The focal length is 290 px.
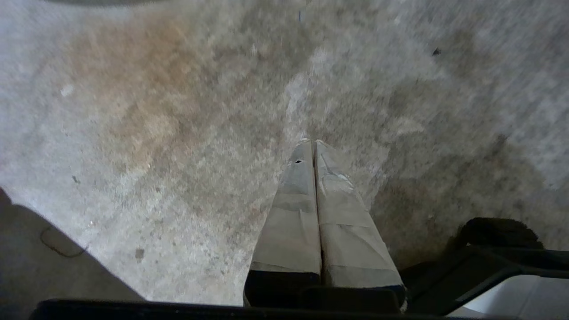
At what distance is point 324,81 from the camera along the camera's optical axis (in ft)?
1.702

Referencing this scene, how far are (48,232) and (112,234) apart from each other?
0.439 ft

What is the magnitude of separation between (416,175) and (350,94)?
0.633ft

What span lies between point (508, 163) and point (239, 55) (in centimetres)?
52.7

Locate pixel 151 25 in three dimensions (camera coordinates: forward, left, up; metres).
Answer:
(0.522, 0.242, 0.255)

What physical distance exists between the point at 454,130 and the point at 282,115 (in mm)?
314

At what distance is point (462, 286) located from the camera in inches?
12.44

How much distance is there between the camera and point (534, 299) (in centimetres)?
29.3

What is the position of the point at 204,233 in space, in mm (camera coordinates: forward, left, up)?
(558, 154, -132)

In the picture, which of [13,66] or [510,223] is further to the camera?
[13,66]

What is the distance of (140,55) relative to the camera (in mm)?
529

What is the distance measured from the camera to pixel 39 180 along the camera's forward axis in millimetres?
566

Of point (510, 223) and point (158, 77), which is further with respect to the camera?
point (158, 77)

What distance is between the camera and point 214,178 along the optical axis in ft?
1.790

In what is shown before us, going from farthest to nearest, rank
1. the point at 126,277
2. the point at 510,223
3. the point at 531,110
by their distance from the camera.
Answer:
the point at 126,277
the point at 531,110
the point at 510,223

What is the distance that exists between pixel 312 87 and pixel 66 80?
46.4cm

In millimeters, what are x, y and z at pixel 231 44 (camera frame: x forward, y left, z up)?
(519, 94, 218)

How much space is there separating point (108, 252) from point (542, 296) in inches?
26.75

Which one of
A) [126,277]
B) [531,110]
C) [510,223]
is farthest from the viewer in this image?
[126,277]

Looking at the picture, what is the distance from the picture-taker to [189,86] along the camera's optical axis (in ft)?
1.738

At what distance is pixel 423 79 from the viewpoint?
1.675 ft

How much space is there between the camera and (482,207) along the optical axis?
53.0 cm

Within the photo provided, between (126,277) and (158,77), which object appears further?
(126,277)
